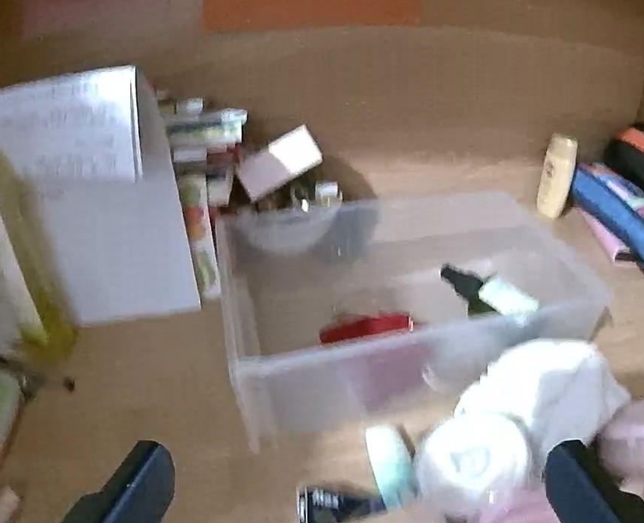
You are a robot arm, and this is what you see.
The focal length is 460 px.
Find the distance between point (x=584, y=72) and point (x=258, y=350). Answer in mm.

roughly 479 millimetres

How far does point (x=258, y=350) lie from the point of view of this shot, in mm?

Roughly 344 millimetres.

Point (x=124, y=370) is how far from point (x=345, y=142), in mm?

About 313 millimetres apart.

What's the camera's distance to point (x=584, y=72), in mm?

Roughly 454 millimetres.

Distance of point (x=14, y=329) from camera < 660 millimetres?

Yes

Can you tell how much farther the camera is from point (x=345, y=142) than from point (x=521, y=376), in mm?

Looks like 228 millimetres.

